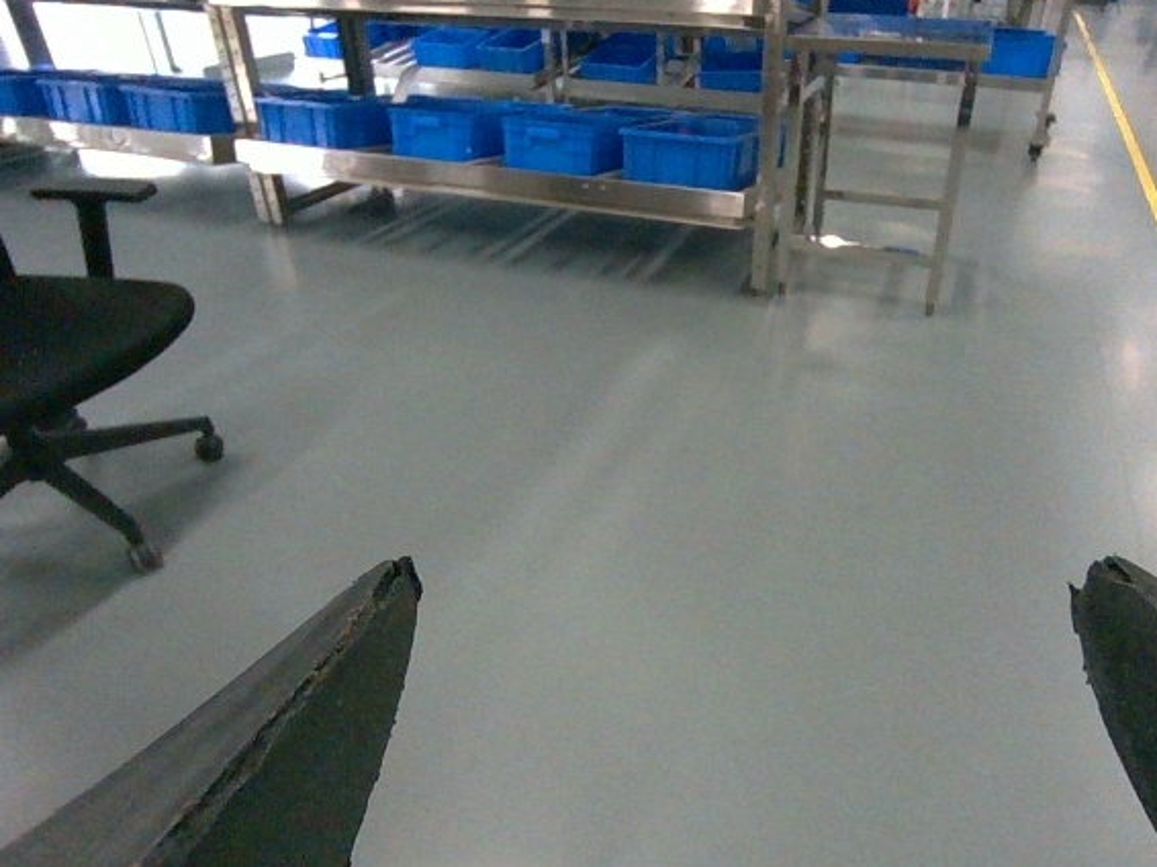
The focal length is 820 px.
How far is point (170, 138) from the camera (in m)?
2.981
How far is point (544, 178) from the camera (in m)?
2.547
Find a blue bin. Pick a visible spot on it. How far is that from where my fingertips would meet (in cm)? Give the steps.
Where the fingertips would meet: pixel (742, 584), depth ≈ 10.1 cm
Blue bin: pixel (691, 150), depth ≈ 237.2 cm
Ahead = object depth - fingertip depth = 237.2 - 10.1 = 227.1 cm
Right of the fingertips ≈ 5.7 cm
Down from the fingertips ≈ -73.9 cm
Distance = √(ahead² + right² + down²) = √(227.1² + 5.7² + (-73.9)²) = 238.9 cm
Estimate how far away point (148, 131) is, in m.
3.013
